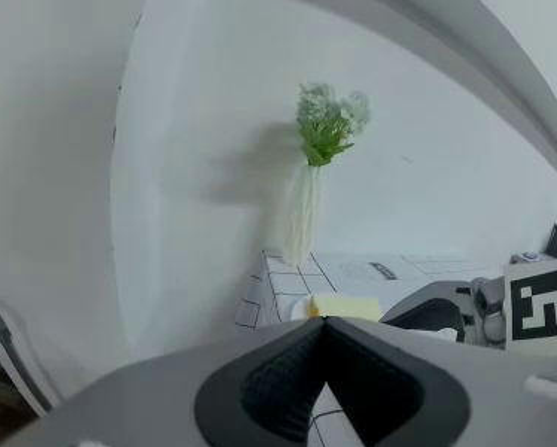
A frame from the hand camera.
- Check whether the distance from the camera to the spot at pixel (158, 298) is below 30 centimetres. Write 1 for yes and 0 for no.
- 0
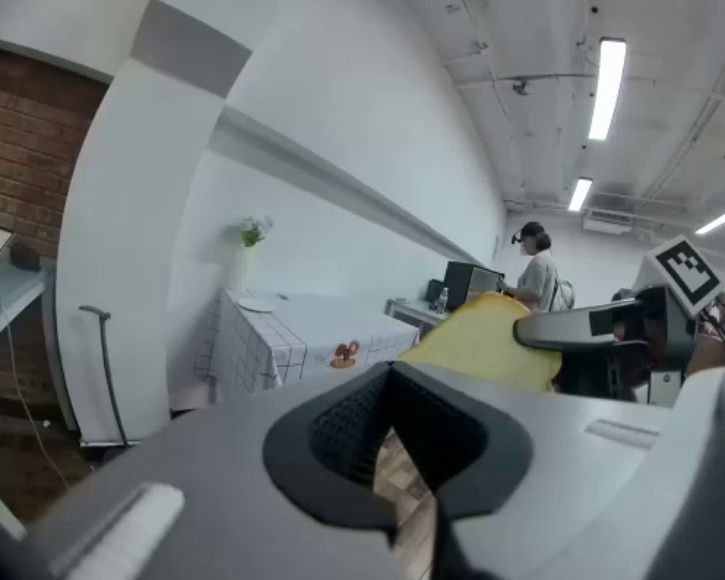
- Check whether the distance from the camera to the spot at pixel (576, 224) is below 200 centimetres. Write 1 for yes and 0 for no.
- 0
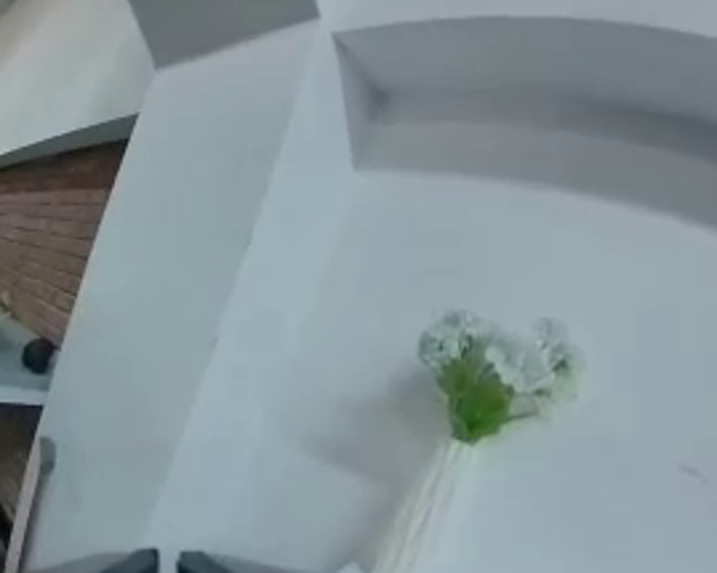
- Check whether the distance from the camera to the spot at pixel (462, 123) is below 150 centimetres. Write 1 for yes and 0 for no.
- 1
